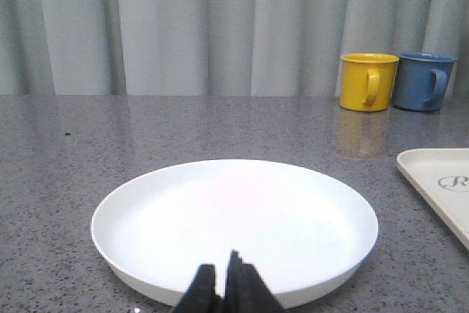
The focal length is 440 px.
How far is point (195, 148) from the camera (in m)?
0.478
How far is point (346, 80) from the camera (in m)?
0.612
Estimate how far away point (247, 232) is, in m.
0.303
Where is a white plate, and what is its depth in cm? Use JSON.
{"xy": [237, 219], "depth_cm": 32.0}
